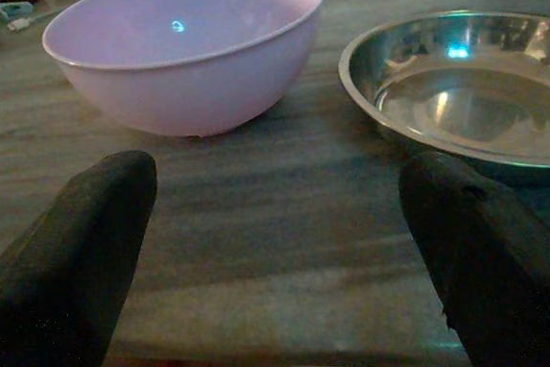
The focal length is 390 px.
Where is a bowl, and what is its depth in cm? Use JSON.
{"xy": [185, 43], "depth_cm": 25.7}
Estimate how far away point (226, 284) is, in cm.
14.7
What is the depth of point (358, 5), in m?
0.330
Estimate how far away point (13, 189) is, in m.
0.206
